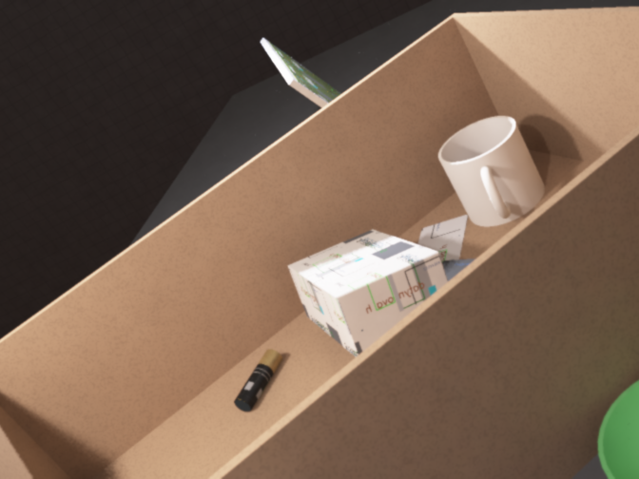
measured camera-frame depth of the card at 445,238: 32 in
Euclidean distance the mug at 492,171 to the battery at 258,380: 12 in
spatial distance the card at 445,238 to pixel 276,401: 9 in
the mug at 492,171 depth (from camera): 30 in
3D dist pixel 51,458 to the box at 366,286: 14 in
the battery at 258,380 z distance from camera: 30 in
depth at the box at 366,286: 25 in
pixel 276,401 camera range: 29 in
